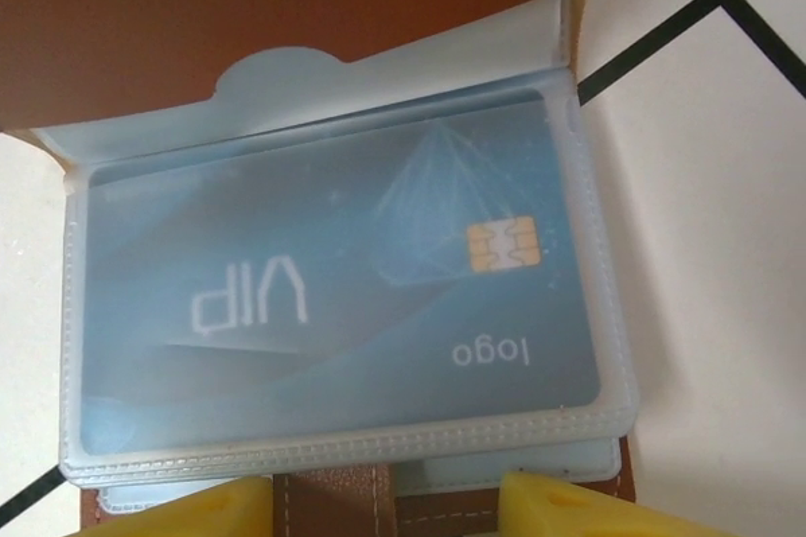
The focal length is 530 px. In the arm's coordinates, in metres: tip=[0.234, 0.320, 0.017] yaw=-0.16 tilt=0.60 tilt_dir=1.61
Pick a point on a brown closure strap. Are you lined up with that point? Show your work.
Brown closure strap: at (342, 530)
Going straight down, the gripper lands at: (386, 503)
Error right in the picture ≈ -0.007 m
Error up in the picture ≈ -0.003 m
Picture right, in the arm's axes = (cos(yaw), sin(yaw)) = (cos(-0.16), sin(-0.16)) = (0.987, -0.159)
Picture up, in the arm's axes = (-sin(yaw), cos(yaw)) = (0.159, 0.987)
Move = error right × picture right + error up × picture up = -0.007 × (0.987, -0.159) + (-0.003) × (0.159, 0.987) = (-0.007, -0.002) m
Goal = tip + move = (0.234, 0.320) + (-0.007, -0.002) = (0.227, 0.318) m
Distance to move = √((-0.007)² + (-0.002)²) = 0.007 m
Lined up (within 0.02 m)? 0.007 < 0.02, so yes
